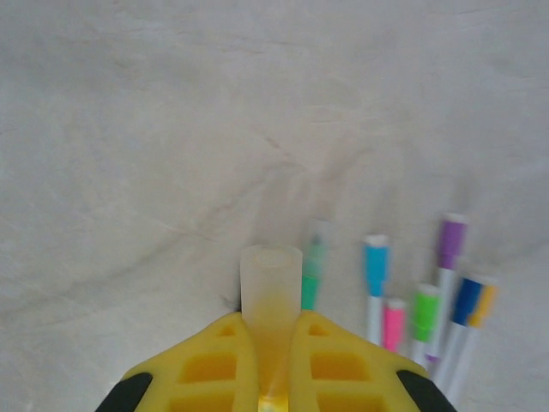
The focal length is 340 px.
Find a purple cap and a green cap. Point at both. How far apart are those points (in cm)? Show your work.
Purple cap: at (455, 225), depth ≈ 24.1 cm
Green cap: at (427, 292), depth ≈ 24.1 cm
Offset in the image plane ≈ 5.2 cm
Depth offset = 24.1 - 24.1 = 0.0 cm
Distance = √(offset in the image plane² + depth offset²) = √(5.2² + 0.0²) = 5.2 cm
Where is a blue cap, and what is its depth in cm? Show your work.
Pixel: (469, 289)
Opposite edges: (459, 323), (473, 280)
Size in pixels = √((473 - 459)² + (323 - 280)²) = 45 px
True size ≈ 3.4 cm
Distance = focal length · true size / size in pixels = 340 · 3.4 / 45 = 25.7 cm
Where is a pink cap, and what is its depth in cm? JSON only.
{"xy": [395, 306], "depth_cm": 23.3}
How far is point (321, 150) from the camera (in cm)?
21.2
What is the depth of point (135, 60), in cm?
17.4
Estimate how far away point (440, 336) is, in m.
0.255
